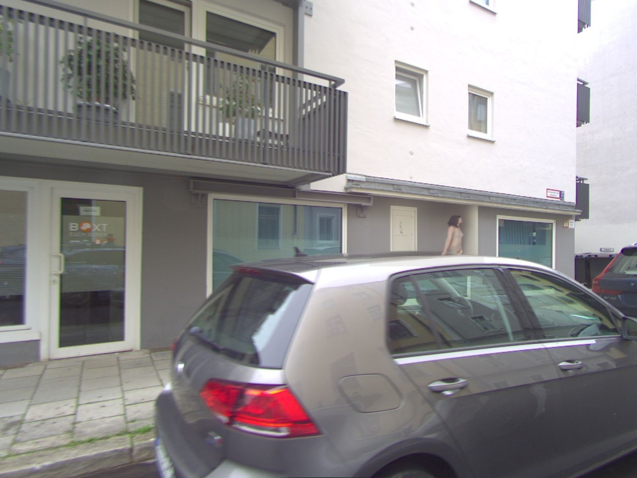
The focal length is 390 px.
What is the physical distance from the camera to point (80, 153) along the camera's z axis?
4.82m

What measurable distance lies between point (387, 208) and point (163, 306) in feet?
13.5

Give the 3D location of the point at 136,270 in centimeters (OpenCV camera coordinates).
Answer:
(-234, 38, 511)

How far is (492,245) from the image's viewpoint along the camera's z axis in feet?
28.5

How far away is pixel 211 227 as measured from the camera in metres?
5.87

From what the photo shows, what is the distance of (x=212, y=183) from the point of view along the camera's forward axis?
554cm

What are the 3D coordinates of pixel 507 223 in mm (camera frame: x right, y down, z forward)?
(4495, -355, 9205)

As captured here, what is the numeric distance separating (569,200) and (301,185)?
7997 millimetres

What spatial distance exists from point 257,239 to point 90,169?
241cm

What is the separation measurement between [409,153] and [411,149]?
3.2 inches

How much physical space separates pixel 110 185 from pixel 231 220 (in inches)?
66.9

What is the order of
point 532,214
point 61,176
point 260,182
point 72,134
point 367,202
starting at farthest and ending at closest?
1. point 532,214
2. point 367,202
3. point 260,182
4. point 61,176
5. point 72,134

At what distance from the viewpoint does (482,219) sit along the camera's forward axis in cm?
855

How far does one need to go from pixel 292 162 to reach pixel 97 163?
2356mm

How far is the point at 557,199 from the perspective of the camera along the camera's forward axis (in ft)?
32.8

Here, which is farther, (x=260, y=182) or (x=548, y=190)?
(x=548, y=190)

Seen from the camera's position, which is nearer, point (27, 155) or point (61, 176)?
point (27, 155)

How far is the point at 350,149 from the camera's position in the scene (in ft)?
22.4

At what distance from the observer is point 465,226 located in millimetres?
8278

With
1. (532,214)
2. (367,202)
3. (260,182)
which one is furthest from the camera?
(532,214)

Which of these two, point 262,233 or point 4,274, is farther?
point 262,233

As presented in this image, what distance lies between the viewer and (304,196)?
6301 mm

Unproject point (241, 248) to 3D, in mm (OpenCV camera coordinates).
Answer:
(-1192, 148, 6101)
